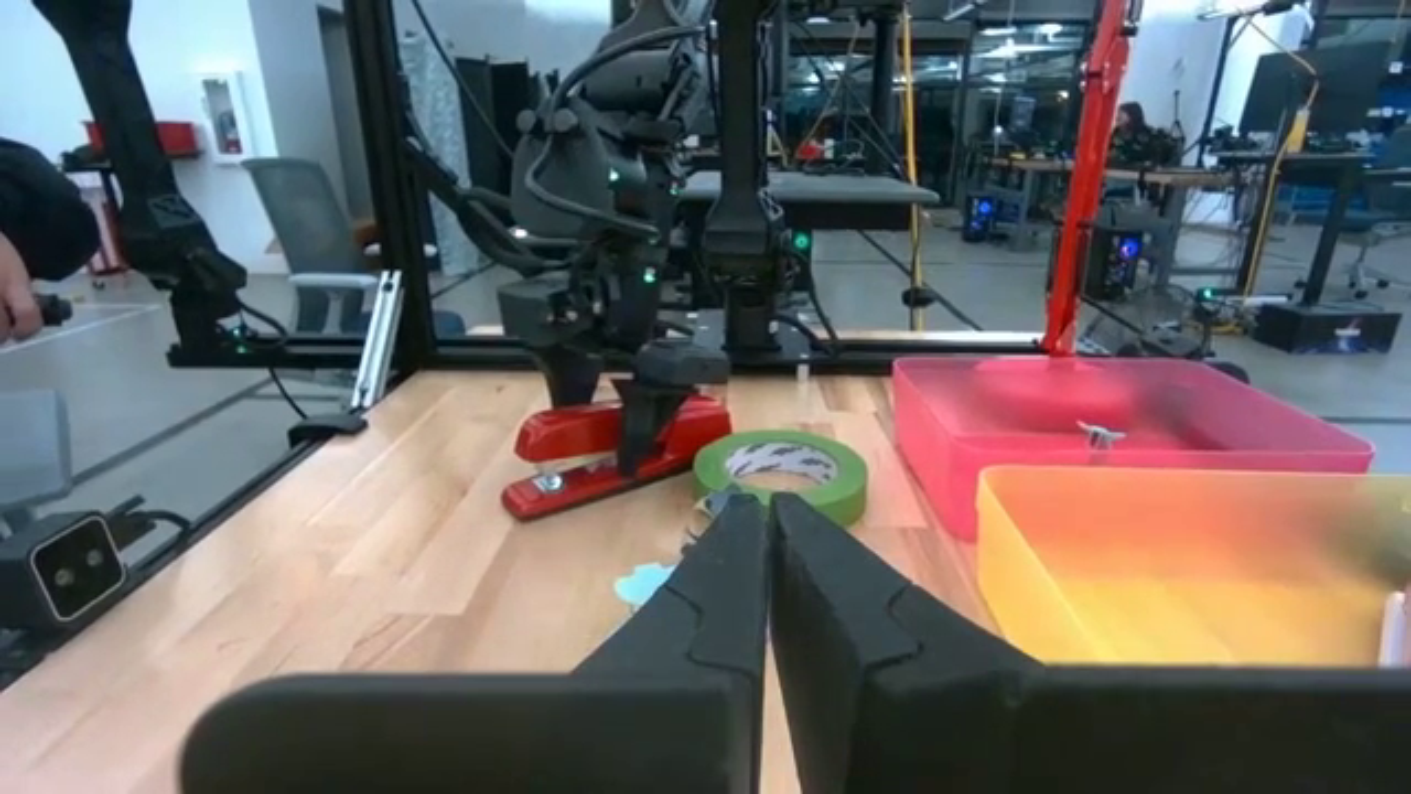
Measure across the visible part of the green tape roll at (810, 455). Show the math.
Actual size ≈ 11.9 cm
Edge pixels: (698, 454), (865, 487)
Apparent size = √((865 − 698)² + (487 − 454)²) = 170 px
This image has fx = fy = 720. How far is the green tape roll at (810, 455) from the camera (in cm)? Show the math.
Depth = focal length × actual size ÷ apparent size = 720 × 11.9 ÷ 170 = 50.4 cm
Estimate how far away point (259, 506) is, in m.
0.492
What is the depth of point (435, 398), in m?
0.692
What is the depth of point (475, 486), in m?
0.519
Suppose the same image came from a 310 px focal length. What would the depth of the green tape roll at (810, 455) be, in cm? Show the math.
Depth = focal length × actual size ÷ apparent size = 310 × 11.9 ÷ 170 = 21.7 cm
